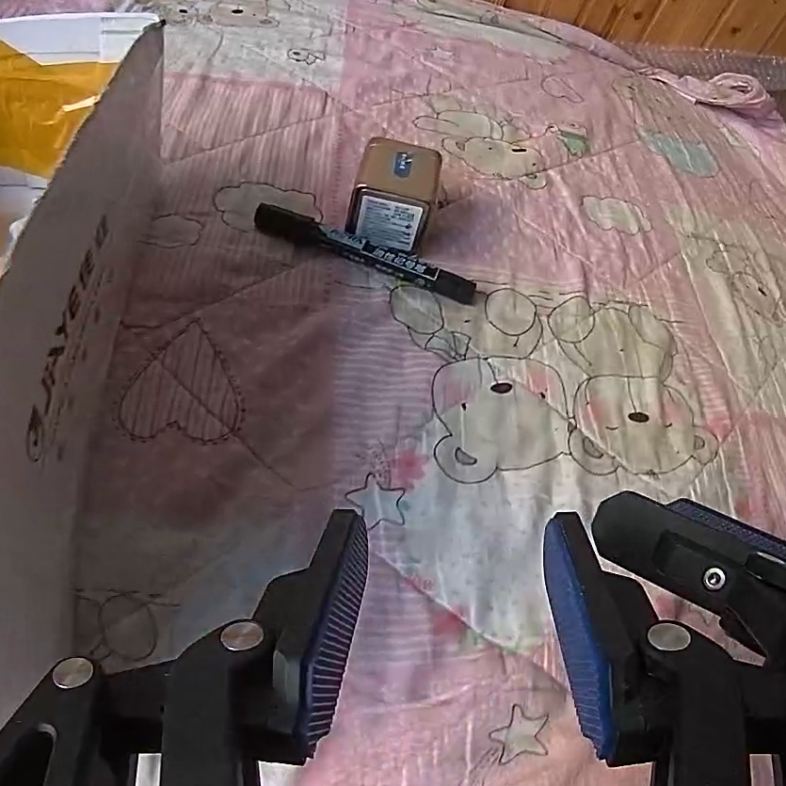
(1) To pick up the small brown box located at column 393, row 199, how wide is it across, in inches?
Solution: 1.8 in.
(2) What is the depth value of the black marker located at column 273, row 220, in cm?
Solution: 31.2 cm.
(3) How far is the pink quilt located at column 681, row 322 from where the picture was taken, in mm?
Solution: 391 mm.
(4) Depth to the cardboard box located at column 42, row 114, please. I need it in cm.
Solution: 23.7 cm.
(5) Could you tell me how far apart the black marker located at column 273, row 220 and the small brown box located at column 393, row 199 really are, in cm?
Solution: 7.2 cm.
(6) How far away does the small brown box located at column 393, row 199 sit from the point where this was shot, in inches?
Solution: 12.0 in.
